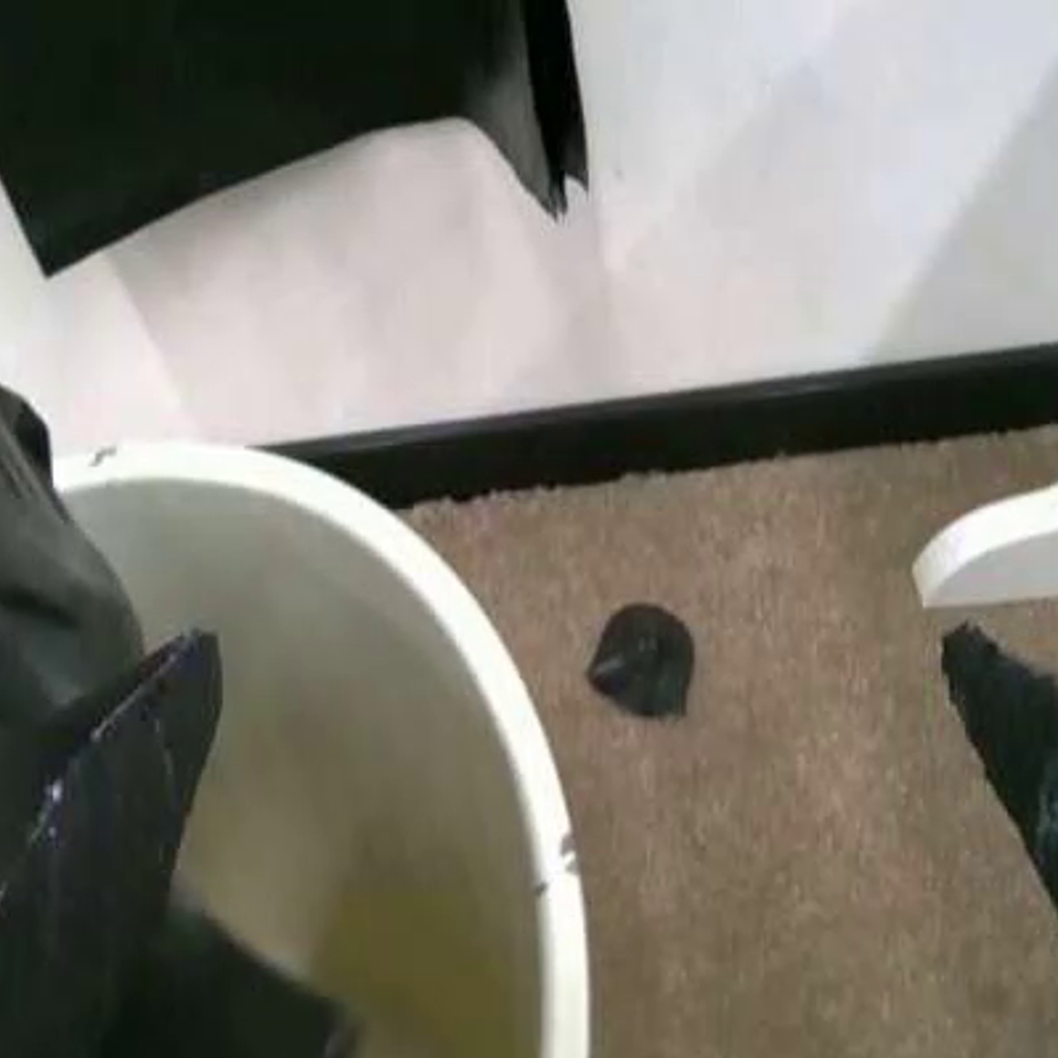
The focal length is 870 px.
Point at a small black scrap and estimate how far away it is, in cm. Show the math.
Position in the image: (643, 656)
Edge pixels: (594, 648), (692, 671)
Apparent size = √((692 − 594)² + (671 − 648)²) = 101 px
Real size ≈ 6.2 cm
Distance = focal length × real size ÷ apparent size = 870 × 6.2 ÷ 101 = 53.4 cm
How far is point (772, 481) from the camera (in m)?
0.592
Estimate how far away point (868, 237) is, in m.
0.499
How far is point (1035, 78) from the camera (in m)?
0.443
